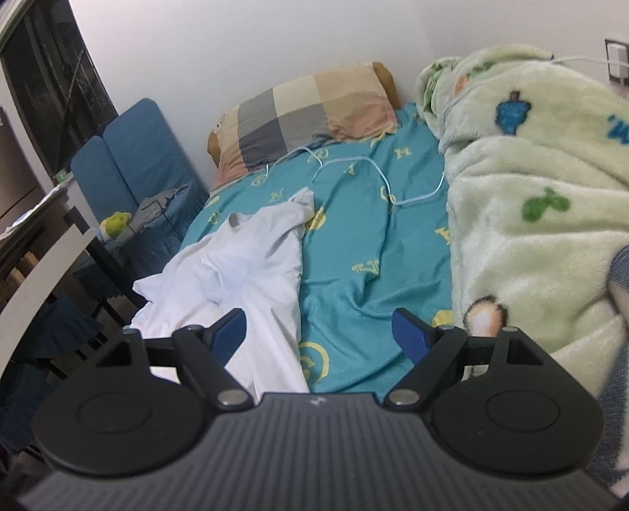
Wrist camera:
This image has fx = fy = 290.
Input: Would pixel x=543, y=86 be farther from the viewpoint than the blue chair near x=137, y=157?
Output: nope
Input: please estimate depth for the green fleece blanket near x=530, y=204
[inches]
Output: 7.3 in
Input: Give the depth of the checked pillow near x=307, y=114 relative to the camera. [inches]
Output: 38.0 in
